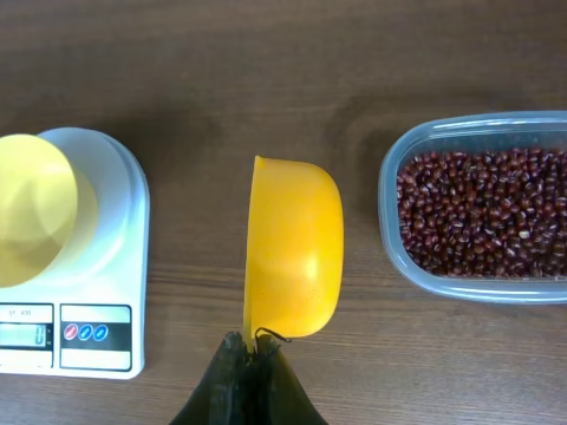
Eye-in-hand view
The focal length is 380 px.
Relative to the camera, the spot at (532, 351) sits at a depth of 30.0 cm.
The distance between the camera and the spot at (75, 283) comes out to 32.0 cm.
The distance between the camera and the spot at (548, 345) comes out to 30.0 cm.
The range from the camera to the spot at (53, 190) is 32.1 cm.
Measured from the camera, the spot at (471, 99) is 34.4 cm away.
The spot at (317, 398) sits 30.7 cm from the camera.
